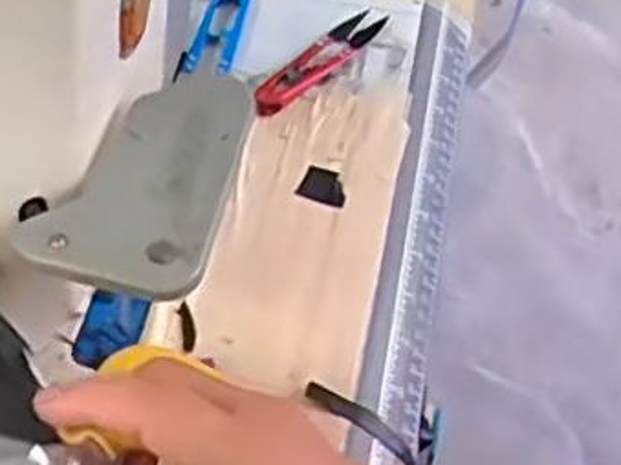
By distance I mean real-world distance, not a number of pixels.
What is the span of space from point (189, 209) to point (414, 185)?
0.171 meters

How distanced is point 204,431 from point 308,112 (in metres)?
0.252

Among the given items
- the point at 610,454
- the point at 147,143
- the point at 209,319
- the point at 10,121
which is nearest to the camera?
the point at 10,121

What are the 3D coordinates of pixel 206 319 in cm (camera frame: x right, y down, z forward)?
(-4.6, 3.8, 46.5)

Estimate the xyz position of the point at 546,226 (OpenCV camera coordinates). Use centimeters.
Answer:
(32.8, -1.0, 147.4)

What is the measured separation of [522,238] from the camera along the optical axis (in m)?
1.433

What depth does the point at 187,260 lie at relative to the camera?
0.381m

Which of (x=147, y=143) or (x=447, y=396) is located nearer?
(x=147, y=143)

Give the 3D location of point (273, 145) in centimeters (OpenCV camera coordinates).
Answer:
(-1.9, -4.5, 53.4)

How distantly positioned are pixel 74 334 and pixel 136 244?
0.099 m

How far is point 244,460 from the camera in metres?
0.337

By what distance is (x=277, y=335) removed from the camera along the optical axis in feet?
1.529

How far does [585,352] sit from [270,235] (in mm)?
926

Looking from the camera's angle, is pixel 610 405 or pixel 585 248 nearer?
pixel 610 405

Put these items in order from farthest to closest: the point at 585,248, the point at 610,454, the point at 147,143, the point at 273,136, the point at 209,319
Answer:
the point at 585,248 → the point at 610,454 → the point at 273,136 → the point at 209,319 → the point at 147,143

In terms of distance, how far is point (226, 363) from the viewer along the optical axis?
1.495 feet

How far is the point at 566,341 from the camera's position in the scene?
1.346m

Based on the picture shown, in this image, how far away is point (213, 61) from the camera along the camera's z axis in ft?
1.915

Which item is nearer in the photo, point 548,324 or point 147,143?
point 147,143

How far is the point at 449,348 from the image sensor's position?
1.353m

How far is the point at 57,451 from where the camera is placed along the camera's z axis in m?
0.323

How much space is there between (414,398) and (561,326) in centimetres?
92.6

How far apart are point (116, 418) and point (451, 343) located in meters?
1.055
